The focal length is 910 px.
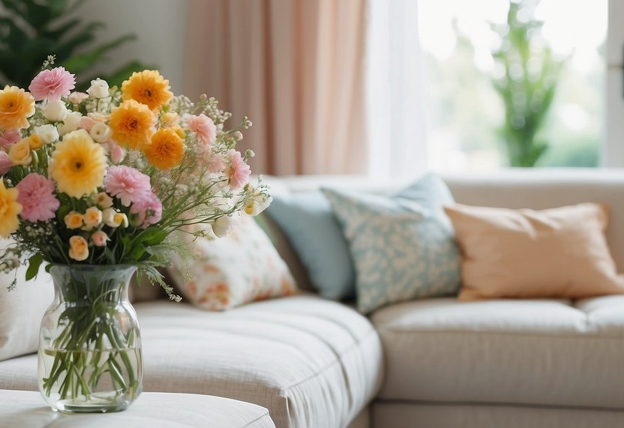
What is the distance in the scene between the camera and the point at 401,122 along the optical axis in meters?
3.76

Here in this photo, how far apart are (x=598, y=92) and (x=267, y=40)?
4.54ft

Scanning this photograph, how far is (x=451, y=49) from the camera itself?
389cm

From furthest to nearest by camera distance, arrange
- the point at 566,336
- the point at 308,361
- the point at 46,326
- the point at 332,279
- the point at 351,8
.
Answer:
the point at 351,8 > the point at 332,279 > the point at 566,336 > the point at 308,361 > the point at 46,326

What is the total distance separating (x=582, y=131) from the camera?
380 centimetres

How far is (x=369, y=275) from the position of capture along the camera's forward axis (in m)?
2.80

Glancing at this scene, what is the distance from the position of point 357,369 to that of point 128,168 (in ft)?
3.60

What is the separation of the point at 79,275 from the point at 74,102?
11.3 inches

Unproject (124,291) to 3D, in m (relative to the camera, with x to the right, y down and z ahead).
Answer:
(-0.30, 0.12, 1.44)

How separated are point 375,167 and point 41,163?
252 centimetres

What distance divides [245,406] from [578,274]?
5.20ft

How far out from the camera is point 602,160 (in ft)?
12.3

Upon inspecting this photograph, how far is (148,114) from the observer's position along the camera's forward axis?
1.35 m

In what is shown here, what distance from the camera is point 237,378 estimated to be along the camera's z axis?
1.81 meters

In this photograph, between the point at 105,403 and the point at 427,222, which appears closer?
the point at 105,403

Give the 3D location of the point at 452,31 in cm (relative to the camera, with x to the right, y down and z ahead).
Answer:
(60, -78, 388)

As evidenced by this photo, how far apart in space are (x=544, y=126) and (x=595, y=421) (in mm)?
1682

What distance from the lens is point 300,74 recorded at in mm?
3832

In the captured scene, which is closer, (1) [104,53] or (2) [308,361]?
(2) [308,361]

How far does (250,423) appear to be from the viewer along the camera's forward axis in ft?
4.93

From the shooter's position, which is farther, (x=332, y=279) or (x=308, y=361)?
(x=332, y=279)

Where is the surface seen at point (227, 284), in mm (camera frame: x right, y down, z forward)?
(-238, 199, 2579)

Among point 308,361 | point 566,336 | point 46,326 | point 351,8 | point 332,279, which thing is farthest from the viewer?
point 351,8
